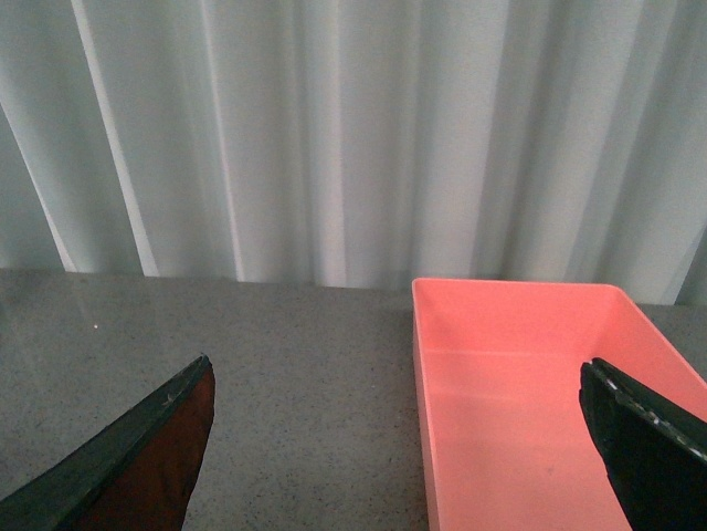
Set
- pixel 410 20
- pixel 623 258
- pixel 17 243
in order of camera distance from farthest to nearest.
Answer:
pixel 17 243, pixel 623 258, pixel 410 20

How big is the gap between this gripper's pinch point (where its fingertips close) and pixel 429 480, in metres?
0.273

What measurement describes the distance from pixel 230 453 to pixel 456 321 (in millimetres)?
295

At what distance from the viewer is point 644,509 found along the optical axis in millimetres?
80

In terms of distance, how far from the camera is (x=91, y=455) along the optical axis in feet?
0.226

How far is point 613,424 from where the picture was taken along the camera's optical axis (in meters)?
0.087

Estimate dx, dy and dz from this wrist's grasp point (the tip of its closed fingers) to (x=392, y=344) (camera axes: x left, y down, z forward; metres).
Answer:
(-0.042, 0.072, 0.468)

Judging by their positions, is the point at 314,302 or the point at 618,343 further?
the point at 314,302

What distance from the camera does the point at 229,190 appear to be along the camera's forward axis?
0.625 m

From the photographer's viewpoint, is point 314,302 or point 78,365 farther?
point 314,302

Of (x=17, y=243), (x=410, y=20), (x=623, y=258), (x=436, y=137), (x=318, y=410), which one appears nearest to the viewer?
(x=318, y=410)

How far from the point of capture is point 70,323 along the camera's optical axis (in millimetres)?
610

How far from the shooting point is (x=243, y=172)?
2.032ft

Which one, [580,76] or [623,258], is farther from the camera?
[623,258]

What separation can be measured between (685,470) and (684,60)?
62.7cm

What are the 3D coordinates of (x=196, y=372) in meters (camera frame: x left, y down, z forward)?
(0.033, 0.021, 0.091)

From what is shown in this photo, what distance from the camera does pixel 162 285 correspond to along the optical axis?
69.8 cm

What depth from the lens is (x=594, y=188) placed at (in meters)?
0.586

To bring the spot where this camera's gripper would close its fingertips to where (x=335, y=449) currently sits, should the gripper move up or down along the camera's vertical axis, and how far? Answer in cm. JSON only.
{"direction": "down", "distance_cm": 15.2}

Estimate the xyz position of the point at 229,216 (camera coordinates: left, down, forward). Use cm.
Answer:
(18.5, -8.1, 65.2)

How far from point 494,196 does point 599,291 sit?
19.6 cm

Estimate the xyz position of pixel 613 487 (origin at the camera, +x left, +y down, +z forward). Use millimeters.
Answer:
(-53, 44, 88)

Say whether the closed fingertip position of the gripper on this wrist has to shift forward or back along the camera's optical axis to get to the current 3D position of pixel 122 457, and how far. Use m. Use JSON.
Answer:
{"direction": "back", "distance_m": 0.032}

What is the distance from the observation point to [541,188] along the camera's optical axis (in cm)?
61.2

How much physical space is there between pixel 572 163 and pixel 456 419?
364 mm

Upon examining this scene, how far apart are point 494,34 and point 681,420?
53.7 cm

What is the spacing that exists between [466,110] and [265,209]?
31.4cm
